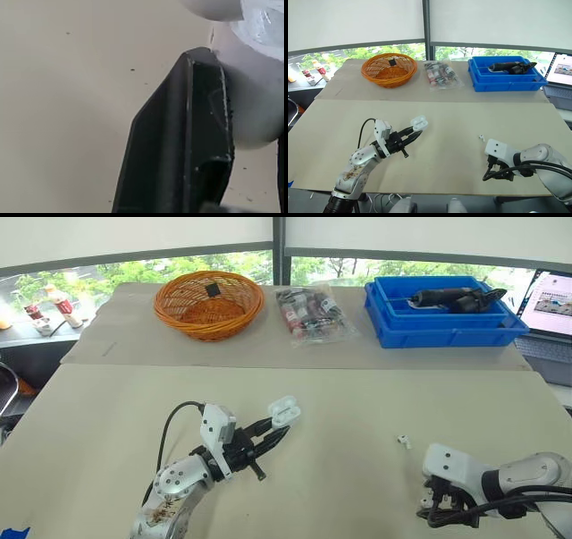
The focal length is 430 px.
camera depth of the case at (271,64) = 7.3 centimetres.
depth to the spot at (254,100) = 7.8 centimetres.
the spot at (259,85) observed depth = 7.6 centimetres.
